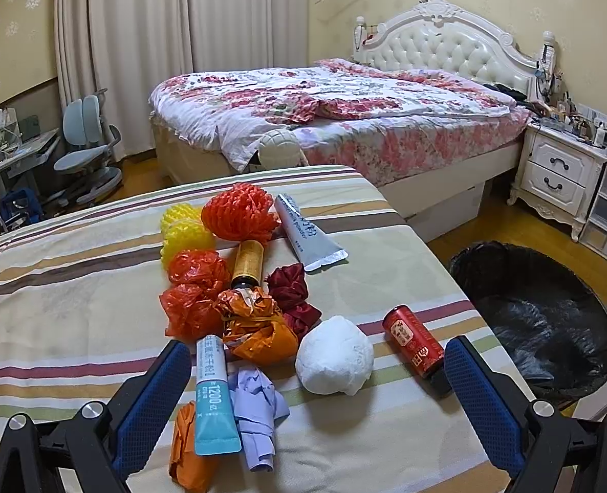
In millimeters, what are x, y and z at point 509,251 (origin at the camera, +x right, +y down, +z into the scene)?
(314, 5, 406)

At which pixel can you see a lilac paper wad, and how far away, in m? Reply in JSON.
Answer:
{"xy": [256, 406], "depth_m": 0.155}

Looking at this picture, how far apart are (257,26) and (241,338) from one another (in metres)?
3.219

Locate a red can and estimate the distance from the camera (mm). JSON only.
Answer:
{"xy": [411, 341], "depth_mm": 189}

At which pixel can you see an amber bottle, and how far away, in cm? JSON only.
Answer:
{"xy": [246, 263], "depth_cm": 25.6}

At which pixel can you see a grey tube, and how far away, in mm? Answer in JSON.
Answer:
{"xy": [306, 231], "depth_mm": 294}

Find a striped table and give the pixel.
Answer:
(30, 321)

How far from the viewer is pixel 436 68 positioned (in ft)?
6.640

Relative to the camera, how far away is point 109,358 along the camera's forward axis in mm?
200

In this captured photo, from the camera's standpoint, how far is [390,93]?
110.8 cm

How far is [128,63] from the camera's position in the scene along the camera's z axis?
2.039 m

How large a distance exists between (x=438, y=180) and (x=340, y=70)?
161.0 centimetres

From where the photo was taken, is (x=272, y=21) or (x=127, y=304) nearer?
(x=127, y=304)

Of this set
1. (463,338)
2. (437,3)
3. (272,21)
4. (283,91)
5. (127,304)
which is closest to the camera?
(463,338)

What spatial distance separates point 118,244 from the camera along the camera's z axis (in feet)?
1.081

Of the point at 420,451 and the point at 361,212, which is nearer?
the point at 420,451

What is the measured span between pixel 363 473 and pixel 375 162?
0.832m

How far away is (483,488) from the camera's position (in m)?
0.116

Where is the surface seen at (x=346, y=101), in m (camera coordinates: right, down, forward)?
(0.129, -0.451, 0.894)

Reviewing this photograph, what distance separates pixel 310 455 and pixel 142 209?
0.380 metres

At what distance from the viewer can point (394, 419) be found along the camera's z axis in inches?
6.41

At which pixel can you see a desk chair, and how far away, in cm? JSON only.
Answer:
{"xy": [87, 142], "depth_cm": 195.3}

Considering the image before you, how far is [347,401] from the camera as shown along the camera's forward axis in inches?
6.90
